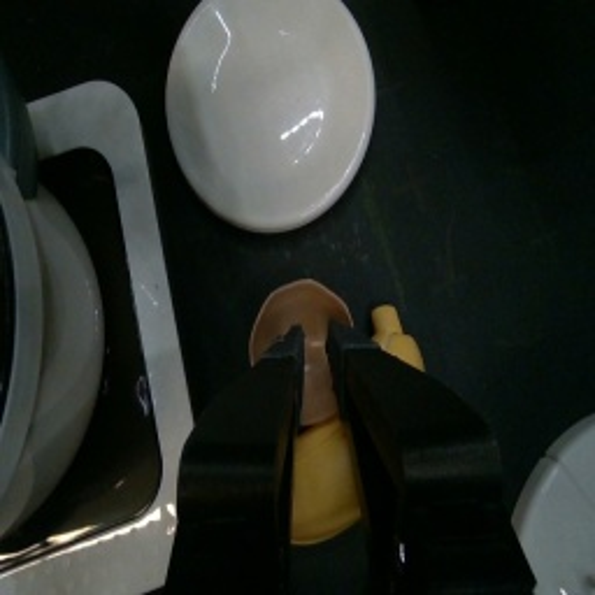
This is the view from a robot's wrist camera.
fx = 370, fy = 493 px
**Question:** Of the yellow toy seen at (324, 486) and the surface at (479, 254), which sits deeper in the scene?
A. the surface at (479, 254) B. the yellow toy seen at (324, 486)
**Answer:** A. the surface at (479, 254)

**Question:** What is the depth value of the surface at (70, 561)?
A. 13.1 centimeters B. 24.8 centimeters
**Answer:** A. 13.1 centimeters

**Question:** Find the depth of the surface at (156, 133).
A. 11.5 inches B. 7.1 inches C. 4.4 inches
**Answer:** B. 7.1 inches

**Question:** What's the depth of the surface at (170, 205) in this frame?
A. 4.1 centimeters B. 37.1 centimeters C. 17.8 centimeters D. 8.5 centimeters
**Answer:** C. 17.8 centimeters

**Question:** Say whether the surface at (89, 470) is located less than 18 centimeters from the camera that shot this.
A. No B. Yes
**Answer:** B. Yes

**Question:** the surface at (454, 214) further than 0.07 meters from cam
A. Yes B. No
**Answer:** A. Yes

